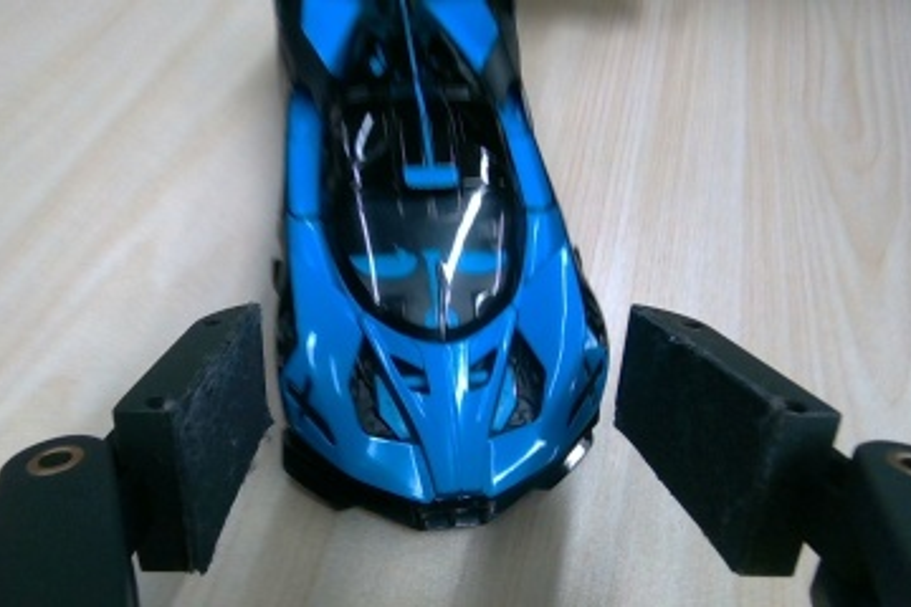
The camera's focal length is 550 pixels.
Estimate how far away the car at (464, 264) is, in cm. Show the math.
True span ≈ 6.4 cm
Endpoints: (279, 264), (580, 264)
Span in the image = 580 − 279 = 301 px
Depth = focal length × true span ÷ span in the image = 550 × 6.4 ÷ 301 = 11.7 cm
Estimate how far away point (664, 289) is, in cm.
14.7
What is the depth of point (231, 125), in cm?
16.5
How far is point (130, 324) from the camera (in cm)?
13.2
